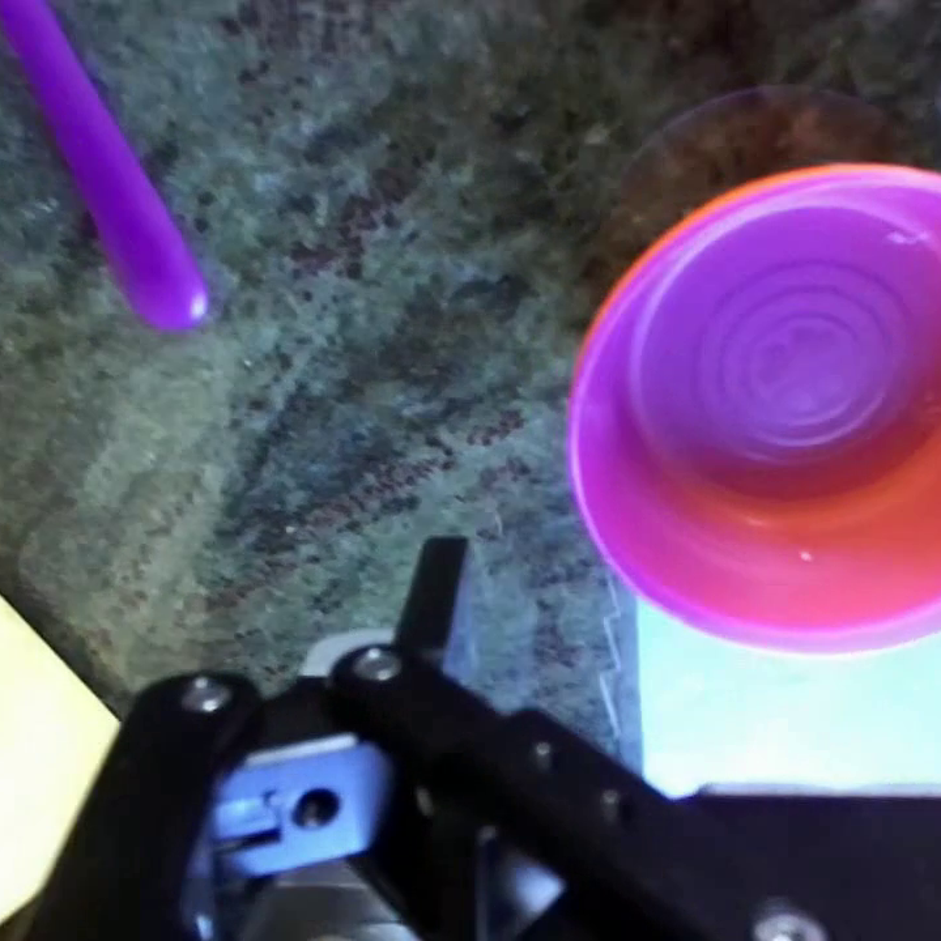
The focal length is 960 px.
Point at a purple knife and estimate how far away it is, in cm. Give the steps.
Position in the image: (156, 272)
Endpoints: (72, 173), (128, 146)
Apparent span = √((128 - 72)² + (173 - 146)²) = 62 px
Real span ≈ 1.6 cm
Depth = focal length · real span / apparent span = 960 · 1.6 / 62 = 24.8 cm
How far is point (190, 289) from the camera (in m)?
0.26
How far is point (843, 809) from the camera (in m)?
0.09
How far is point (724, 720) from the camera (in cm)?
33.4
